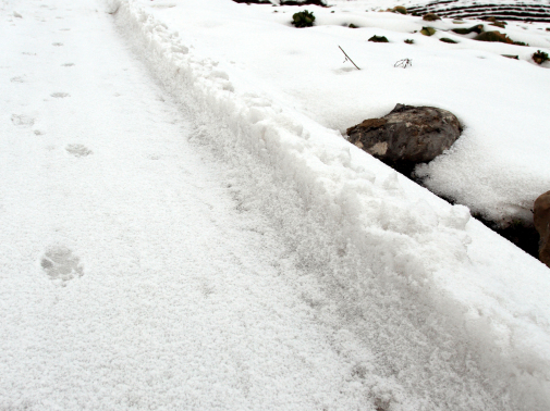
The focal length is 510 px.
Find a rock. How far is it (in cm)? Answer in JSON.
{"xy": [406, 135], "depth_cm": 191.5}
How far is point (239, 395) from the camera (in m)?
1.090
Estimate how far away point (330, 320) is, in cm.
122.9
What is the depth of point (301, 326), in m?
1.218
